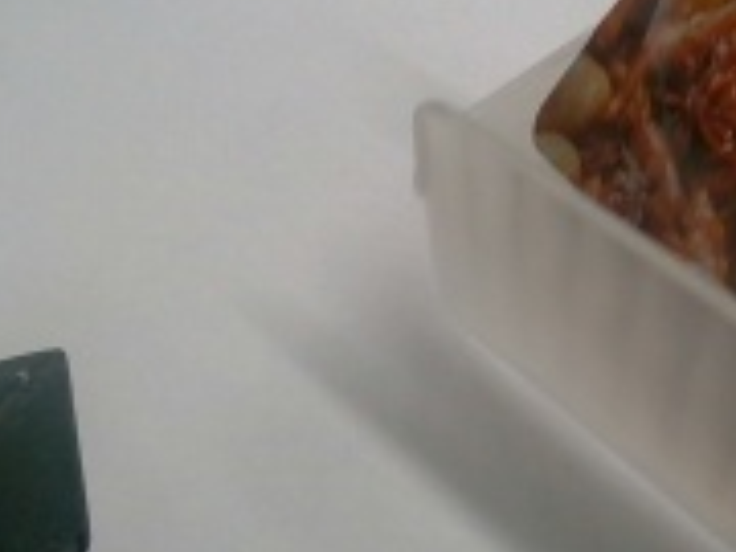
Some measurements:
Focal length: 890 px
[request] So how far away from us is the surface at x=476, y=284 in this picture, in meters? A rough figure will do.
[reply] The depth is 0.24 meters.
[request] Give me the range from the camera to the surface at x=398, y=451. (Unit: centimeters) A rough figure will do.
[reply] Approximately 23 centimeters.
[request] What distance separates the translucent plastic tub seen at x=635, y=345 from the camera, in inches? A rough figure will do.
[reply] Around 7 inches.
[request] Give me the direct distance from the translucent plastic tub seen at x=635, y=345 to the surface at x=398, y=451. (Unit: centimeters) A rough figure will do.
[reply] Looks like 7 centimeters.
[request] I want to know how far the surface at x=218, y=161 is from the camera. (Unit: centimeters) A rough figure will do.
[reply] About 31 centimeters.
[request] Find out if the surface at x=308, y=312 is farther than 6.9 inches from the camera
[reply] Yes.
